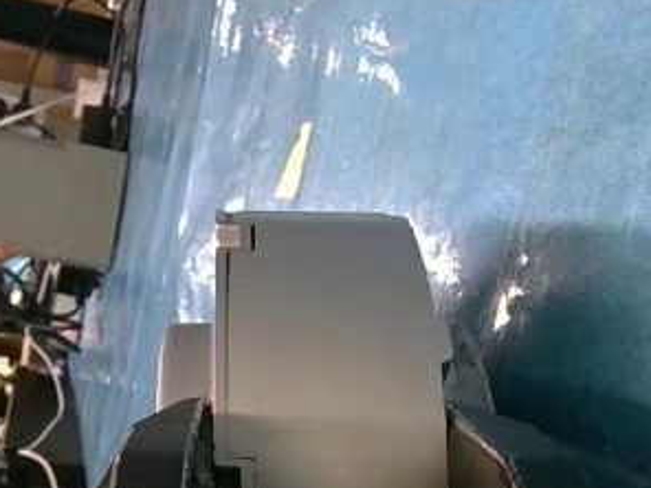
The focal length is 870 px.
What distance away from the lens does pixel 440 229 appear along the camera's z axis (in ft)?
0.54

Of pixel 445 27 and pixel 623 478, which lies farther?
pixel 445 27

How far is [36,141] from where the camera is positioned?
817 millimetres

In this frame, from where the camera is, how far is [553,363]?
4.83 inches

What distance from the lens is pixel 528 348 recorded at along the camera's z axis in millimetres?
129

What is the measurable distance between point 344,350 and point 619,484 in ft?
0.13

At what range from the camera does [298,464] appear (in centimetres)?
8.5

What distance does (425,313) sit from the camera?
9.7 cm

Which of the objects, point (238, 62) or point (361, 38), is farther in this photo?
point (238, 62)

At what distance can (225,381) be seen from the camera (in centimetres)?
9.0

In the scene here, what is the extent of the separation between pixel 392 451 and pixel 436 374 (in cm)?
1.0

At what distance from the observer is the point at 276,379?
9.0 cm

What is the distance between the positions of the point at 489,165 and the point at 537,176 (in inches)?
0.62

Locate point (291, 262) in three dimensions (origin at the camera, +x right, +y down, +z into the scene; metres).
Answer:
(-0.004, 0.002, 0.103)

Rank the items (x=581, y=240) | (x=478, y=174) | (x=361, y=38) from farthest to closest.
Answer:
(x=361, y=38) > (x=478, y=174) > (x=581, y=240)

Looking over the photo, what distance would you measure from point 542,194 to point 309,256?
0.05 m

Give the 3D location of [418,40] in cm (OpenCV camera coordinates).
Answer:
(1.9, -4.2, 19.1)

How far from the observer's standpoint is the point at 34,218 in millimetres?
805

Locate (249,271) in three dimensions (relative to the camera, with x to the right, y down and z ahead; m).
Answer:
(-0.009, 0.003, 0.102)

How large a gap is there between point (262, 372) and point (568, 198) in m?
0.06

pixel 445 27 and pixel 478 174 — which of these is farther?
pixel 445 27

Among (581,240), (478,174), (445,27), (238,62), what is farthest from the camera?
(238,62)
